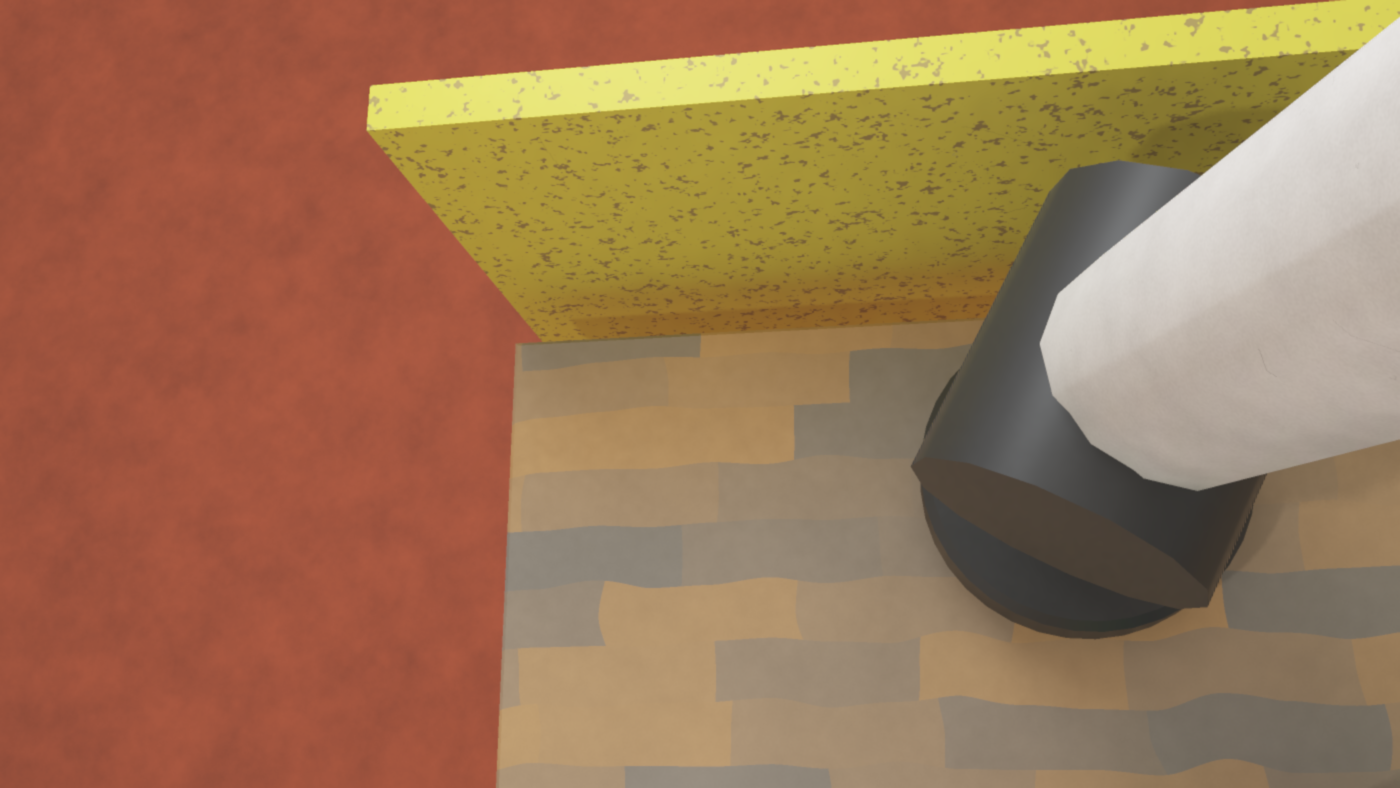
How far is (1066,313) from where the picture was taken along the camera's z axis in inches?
15.95

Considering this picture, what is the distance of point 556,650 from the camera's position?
61.9 centimetres

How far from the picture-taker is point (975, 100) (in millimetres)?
496

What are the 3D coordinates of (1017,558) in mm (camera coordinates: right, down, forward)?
(137, 71, 563)

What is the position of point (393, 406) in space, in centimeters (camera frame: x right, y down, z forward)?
(-34.5, 1.4, 147.4)

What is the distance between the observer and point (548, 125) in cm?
51.4

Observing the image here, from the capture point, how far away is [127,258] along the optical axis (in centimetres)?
158.8

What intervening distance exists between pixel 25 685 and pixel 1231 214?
1.49 meters

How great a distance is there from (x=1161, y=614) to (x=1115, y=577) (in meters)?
0.10

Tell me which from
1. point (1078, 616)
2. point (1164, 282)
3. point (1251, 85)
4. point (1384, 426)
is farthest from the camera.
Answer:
point (1078, 616)

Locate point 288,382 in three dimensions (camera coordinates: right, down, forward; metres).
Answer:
(-0.473, -0.013, 1.504)

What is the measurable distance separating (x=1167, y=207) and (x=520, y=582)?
0.38 m

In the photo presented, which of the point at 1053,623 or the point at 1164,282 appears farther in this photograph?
the point at 1053,623

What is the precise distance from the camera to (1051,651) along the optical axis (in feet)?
1.91

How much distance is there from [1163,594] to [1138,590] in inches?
0.55

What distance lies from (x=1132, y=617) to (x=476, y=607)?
37.38 inches

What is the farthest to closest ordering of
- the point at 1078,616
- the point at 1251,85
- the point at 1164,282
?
1. the point at 1078,616
2. the point at 1251,85
3. the point at 1164,282

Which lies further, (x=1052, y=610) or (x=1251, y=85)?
(x=1052, y=610)

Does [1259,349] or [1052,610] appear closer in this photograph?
[1259,349]

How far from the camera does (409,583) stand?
1.41 meters

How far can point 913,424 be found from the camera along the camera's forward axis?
62.3 centimetres

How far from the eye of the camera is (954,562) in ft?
1.87

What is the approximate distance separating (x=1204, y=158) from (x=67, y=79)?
1563mm
